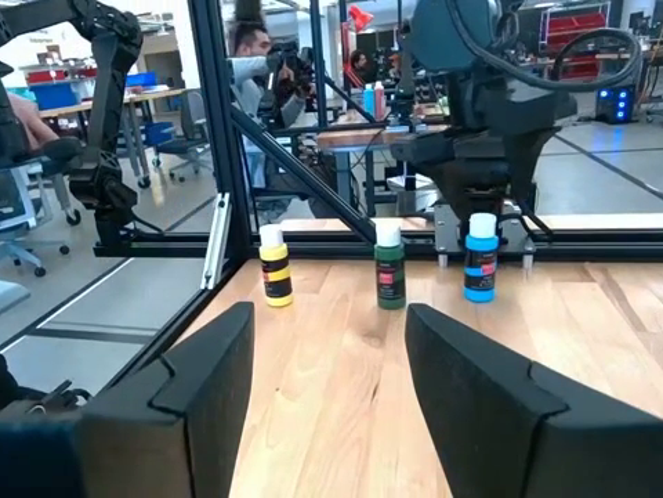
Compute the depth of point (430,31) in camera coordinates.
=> 0.359 metres
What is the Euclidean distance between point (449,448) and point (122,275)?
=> 2.971 metres
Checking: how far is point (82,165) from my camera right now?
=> 0.677 metres
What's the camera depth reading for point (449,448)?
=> 0.086 metres
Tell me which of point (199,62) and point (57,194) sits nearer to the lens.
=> point (199,62)
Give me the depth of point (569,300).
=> 0.526 metres
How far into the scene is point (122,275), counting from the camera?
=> 2.732 metres
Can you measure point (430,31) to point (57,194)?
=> 4.022 metres
